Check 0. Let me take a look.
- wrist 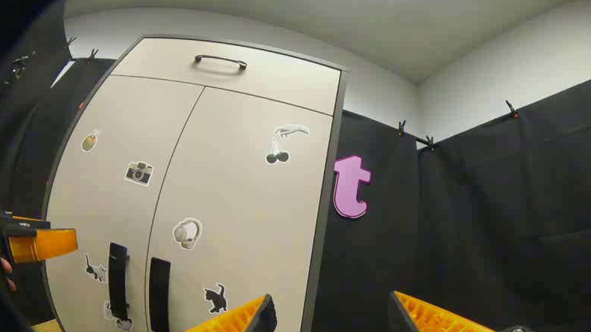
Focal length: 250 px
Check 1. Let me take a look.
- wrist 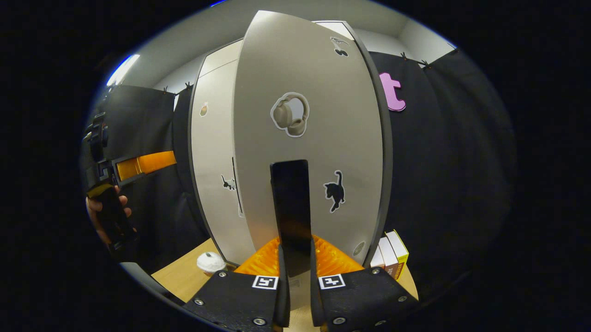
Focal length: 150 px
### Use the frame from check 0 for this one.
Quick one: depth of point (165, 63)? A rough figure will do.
approximately 18 inches

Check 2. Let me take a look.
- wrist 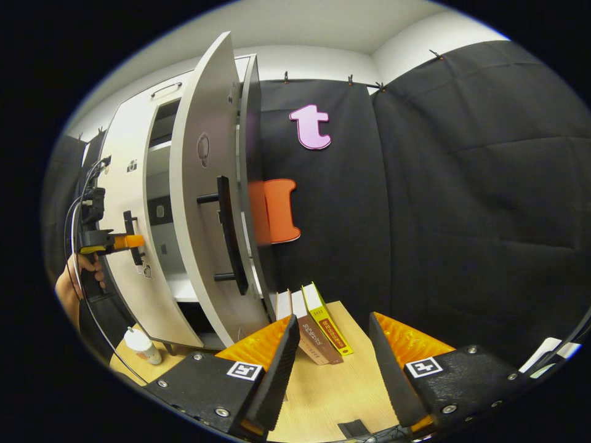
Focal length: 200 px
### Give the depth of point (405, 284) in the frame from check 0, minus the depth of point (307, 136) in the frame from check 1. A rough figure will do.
24 inches

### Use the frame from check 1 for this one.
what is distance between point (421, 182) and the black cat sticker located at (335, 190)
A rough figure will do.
approximately 28 inches

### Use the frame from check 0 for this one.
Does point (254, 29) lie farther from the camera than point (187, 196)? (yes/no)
yes

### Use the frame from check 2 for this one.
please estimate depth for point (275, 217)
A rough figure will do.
approximately 31 inches

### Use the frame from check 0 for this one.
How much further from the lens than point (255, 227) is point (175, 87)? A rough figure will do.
approximately 3 inches

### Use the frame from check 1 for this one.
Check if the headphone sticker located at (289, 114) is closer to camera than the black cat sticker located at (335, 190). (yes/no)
yes

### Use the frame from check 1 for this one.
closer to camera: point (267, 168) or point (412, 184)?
point (267, 168)

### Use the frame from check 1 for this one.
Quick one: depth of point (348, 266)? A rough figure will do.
approximately 3 inches

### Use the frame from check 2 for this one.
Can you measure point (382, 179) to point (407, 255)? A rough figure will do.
approximately 16 inches

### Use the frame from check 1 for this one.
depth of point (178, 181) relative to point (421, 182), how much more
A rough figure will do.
approximately 5 inches

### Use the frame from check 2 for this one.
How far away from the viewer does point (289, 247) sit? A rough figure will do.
approximately 32 inches

